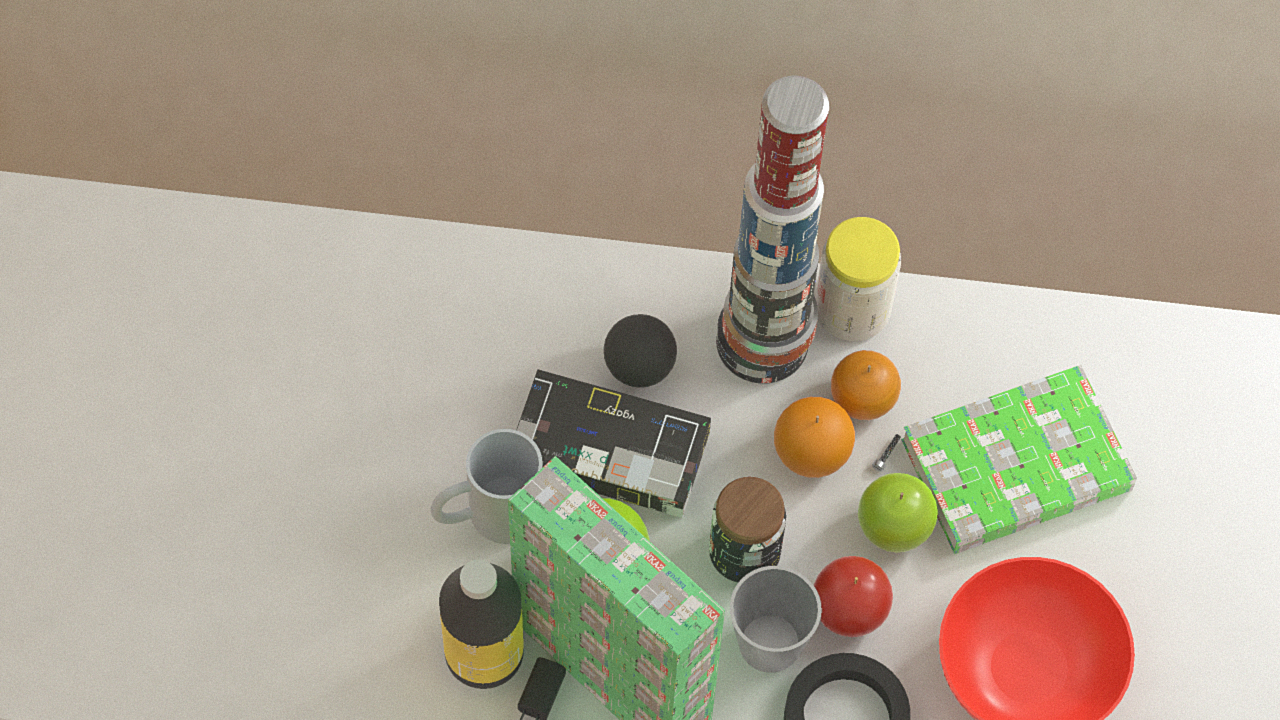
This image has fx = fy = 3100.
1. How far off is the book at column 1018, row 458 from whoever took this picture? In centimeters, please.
277 cm
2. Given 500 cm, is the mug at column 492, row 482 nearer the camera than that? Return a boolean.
true
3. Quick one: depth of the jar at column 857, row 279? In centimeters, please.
274 cm
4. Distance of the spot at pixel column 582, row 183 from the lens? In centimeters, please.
320 cm
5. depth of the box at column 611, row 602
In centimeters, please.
245 cm
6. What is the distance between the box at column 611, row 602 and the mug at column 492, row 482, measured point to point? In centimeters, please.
35 cm
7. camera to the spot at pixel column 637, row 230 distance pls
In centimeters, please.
328 cm
